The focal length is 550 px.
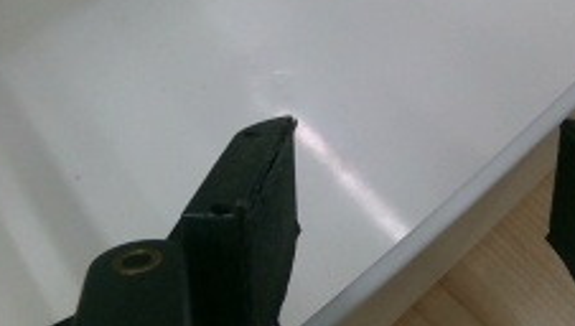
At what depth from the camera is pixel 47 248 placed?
0.653 ft

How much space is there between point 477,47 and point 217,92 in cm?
9.7

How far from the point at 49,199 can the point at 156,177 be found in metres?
0.04

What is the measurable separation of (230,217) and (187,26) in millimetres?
169

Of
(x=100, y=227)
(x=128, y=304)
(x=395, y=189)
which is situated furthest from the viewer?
(x=100, y=227)

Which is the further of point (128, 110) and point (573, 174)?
point (128, 110)

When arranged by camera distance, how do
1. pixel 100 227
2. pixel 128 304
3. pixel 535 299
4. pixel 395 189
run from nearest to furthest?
pixel 128 304 < pixel 535 299 < pixel 395 189 < pixel 100 227

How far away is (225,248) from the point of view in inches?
2.99

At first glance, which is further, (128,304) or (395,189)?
(395,189)

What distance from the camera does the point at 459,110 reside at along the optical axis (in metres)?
0.18

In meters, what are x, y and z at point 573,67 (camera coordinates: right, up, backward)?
(0.098, 0.033, -0.175)

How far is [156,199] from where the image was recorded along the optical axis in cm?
19.7

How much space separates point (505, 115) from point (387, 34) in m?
0.05

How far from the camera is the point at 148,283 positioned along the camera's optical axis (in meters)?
0.07

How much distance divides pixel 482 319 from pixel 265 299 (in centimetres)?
9.5

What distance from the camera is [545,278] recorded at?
0.15 metres

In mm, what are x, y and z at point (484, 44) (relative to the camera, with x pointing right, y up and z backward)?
(71, 43, -188)

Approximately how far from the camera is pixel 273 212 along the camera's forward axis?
3.33 inches

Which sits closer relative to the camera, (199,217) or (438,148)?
(199,217)

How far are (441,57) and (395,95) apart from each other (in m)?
0.02

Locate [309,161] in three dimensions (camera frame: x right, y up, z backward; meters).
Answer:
(0.008, 0.001, -0.188)

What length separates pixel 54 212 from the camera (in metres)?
0.20

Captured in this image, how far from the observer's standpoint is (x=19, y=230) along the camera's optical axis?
20.4cm
